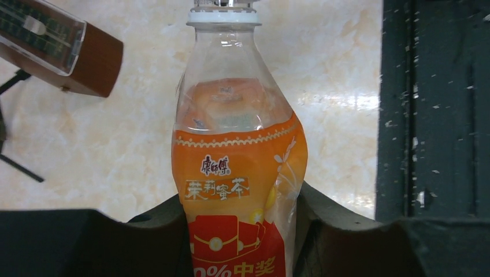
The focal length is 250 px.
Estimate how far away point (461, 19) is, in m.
0.31
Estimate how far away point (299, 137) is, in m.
0.10
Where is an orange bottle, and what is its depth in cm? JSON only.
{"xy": [240, 151], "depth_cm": 8.5}
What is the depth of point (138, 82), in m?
0.37
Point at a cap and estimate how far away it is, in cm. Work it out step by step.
Pixel: (211, 11)
Endpoints: (190, 11), (256, 12)
Size in pixels = sqrt((256 - 190)^2 + (12 - 11)^2) = 66 px
Physical size ≈ 2.5 cm
Distance = focal length * physical size / size in pixels = 250 * 2.5 / 66 = 9.5 cm
